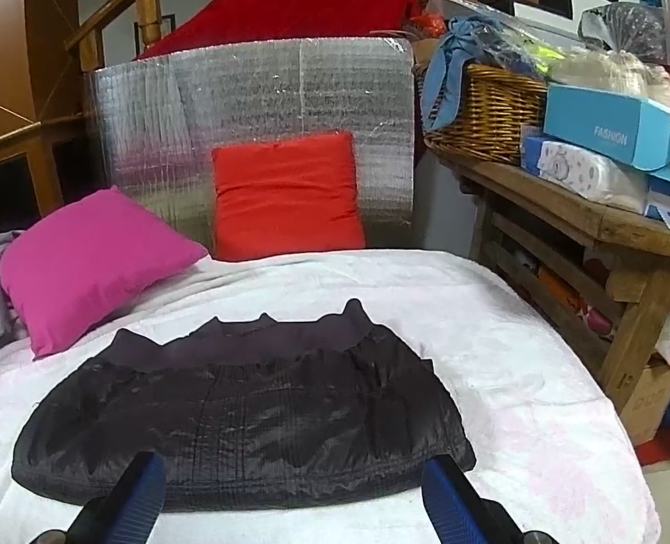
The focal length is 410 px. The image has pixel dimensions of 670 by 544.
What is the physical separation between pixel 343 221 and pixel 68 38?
111.3 cm

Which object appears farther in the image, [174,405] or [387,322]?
[387,322]

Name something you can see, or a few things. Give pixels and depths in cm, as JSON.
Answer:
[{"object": "white blanket", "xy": [518, 383], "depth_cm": 55.7}, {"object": "red cushion", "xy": [286, 194], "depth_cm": 112.0}, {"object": "silver foil board", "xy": [256, 100], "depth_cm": 115.4}, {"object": "folded black quilted jacket", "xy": [242, 422], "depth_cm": 39.9}, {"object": "magenta cushion", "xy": [89, 268], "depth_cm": 69.3}, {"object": "cluttered wooden shelf", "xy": [633, 226], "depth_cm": 50.5}]

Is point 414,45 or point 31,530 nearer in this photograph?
point 31,530

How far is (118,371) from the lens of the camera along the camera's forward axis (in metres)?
0.518

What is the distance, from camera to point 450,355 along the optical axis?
2.048 feet

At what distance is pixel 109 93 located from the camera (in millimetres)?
1062

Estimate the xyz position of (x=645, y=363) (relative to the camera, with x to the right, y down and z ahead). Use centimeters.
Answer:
(64.8, 15.0, 66.2)

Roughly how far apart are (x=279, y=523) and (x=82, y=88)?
4.591 feet

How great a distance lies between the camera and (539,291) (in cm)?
104.3

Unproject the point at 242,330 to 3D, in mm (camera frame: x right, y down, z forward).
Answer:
(-151, 95, 658)

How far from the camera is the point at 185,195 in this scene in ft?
4.132

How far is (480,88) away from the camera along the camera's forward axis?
2.620 ft

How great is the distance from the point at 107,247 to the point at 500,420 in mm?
756

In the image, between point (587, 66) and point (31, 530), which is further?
point (587, 66)

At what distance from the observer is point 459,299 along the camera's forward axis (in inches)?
31.46

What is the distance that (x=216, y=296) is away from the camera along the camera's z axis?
0.815 m

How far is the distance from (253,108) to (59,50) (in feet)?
2.238
